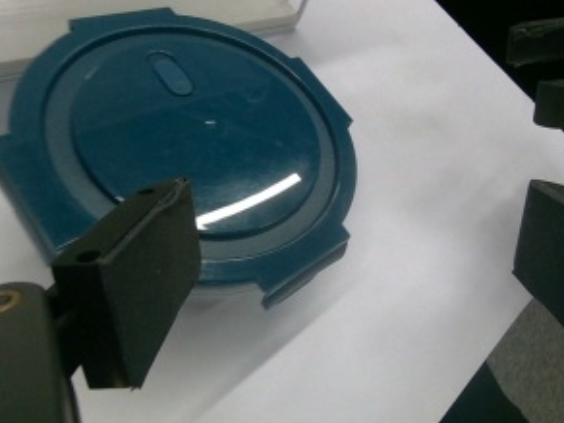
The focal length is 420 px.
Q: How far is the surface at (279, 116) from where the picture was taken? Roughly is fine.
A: around 21cm
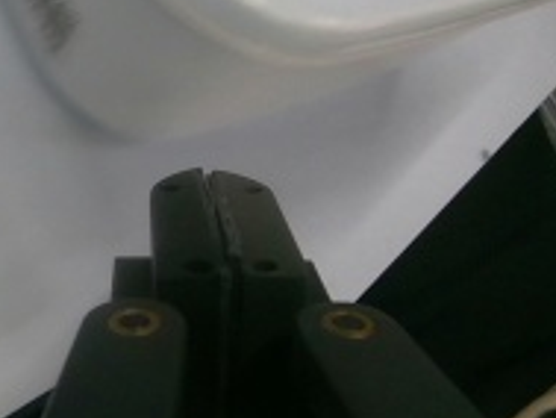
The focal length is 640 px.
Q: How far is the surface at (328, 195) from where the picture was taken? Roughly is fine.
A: around 17cm
